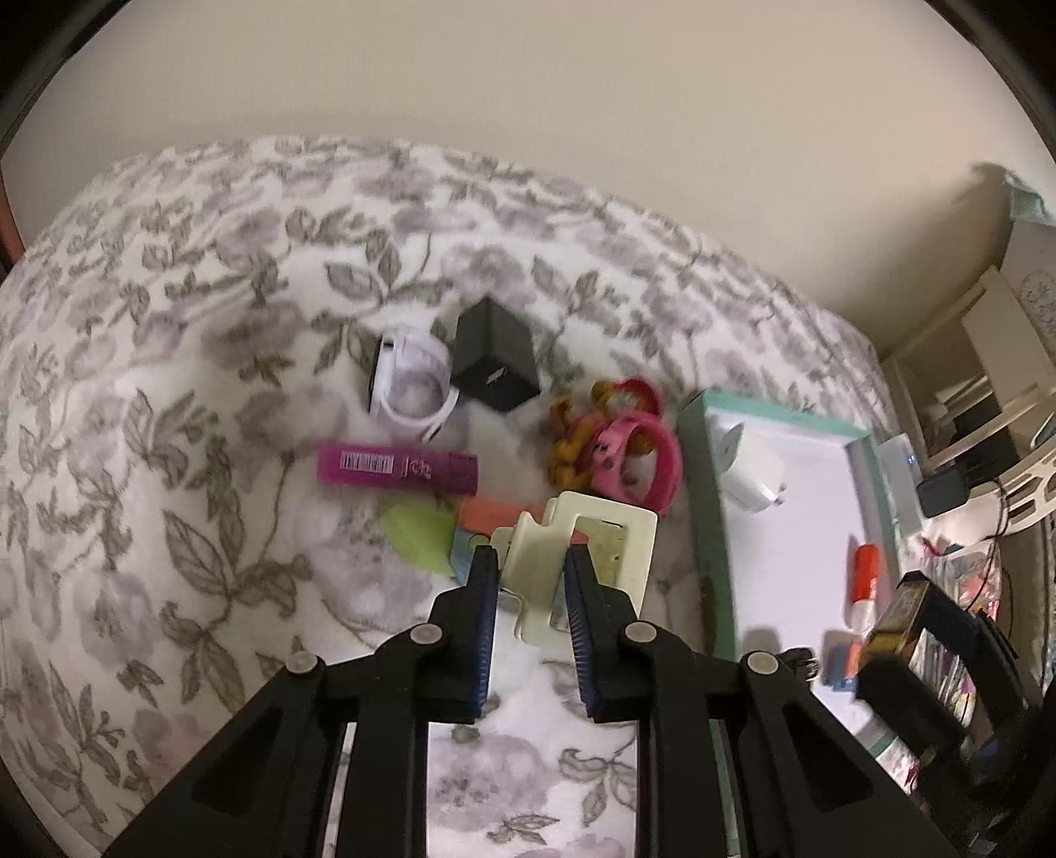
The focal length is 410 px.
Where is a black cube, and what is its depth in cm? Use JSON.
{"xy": [495, 363], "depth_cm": 19.1}
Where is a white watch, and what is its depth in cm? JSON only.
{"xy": [413, 383], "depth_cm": 21.9}
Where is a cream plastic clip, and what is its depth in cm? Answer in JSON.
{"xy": [539, 570], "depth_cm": 12.3}
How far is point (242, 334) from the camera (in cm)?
20.1
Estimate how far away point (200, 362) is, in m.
0.186
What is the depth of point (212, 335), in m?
0.195
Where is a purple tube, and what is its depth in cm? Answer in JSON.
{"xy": [395, 468], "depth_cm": 18.7}
